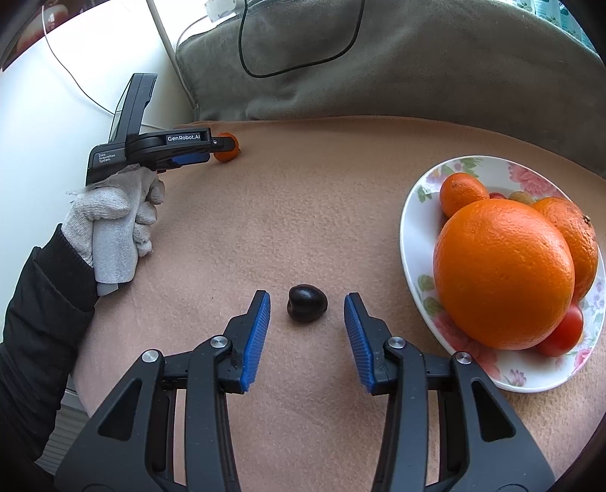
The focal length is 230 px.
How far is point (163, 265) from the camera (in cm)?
19.9
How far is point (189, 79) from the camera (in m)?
0.317
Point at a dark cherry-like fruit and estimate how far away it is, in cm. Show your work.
Location: (306, 308)
Edges: (287, 301), (327, 306)
Span in the image = √((327 - 287)² + (306 - 301)²) = 40 px
True span ≈ 2.3 cm
Distance from the camera = focal length × true span / span in the image = 230 × 2.3 / 40 = 13.2 cm
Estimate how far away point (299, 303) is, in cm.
12.8
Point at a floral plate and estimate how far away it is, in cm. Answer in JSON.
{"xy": [416, 212], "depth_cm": 13.6}
